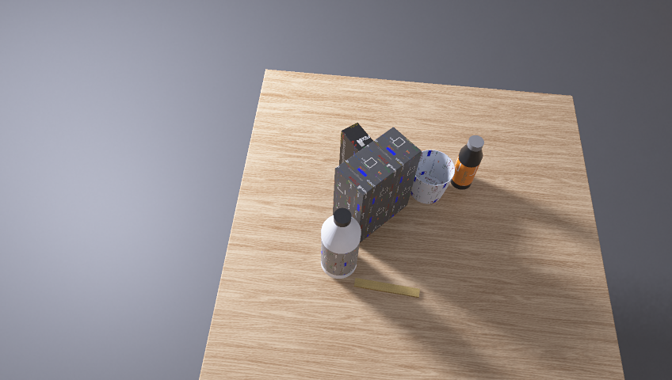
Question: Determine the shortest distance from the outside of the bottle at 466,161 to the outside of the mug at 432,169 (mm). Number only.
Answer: 14

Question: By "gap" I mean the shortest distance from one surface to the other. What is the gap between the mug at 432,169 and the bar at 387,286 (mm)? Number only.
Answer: 191

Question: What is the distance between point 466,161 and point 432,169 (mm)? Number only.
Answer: 95

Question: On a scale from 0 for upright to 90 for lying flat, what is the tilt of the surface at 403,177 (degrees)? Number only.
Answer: 0

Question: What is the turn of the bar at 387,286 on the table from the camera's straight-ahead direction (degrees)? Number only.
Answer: 83

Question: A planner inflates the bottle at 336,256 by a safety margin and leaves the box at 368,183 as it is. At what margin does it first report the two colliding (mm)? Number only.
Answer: 15

